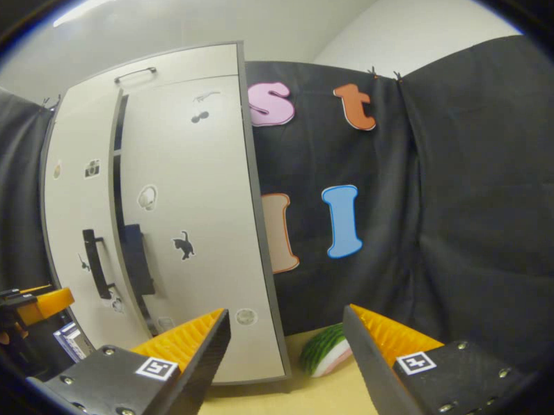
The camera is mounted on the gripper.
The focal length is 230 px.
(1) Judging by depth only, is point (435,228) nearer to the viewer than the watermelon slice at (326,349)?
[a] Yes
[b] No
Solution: b
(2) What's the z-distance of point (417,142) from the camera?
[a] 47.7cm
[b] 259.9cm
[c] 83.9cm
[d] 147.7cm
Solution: c
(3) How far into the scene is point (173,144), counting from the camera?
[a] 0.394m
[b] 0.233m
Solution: a
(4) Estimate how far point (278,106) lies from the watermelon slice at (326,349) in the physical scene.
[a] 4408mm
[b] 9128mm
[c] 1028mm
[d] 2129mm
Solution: c
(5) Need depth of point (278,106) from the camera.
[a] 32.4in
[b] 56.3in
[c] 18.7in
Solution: a
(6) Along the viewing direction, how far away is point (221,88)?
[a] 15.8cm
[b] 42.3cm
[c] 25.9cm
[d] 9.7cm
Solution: b
